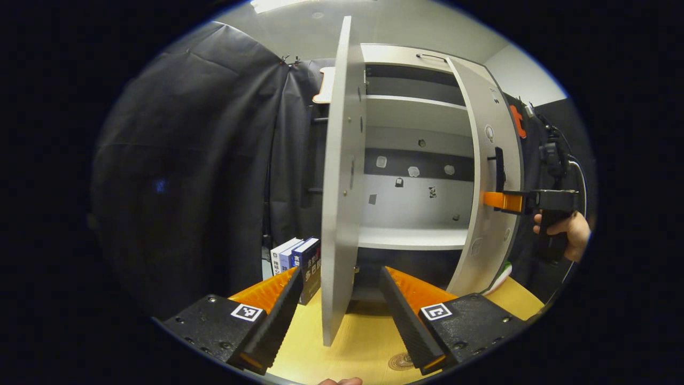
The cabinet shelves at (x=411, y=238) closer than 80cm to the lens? Yep
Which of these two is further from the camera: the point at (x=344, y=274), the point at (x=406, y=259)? The point at (x=406, y=259)
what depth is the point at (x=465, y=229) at About 52.2cm
